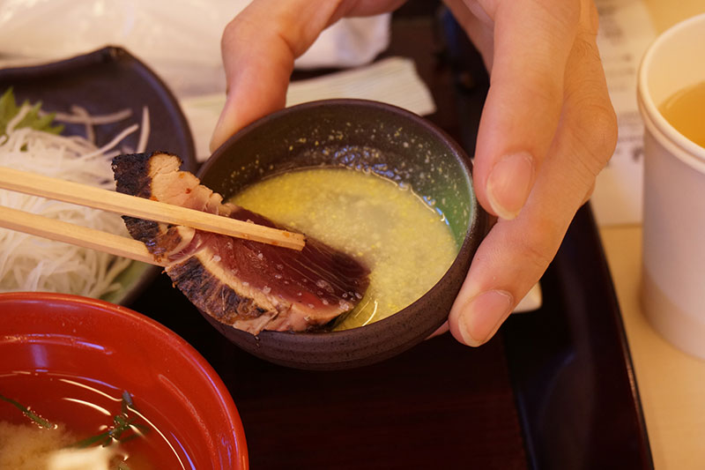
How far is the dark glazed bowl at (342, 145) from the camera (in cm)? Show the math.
Edge pixels: (198, 178), (472, 178)
Actual size ~ 8.6 cm
Size in the image = 472 - 198 = 274 px
Focal length ~ 1240 px
Depth = focal length * actual size / size in the image = 1240 * 8.6 / 274 = 38.9 cm
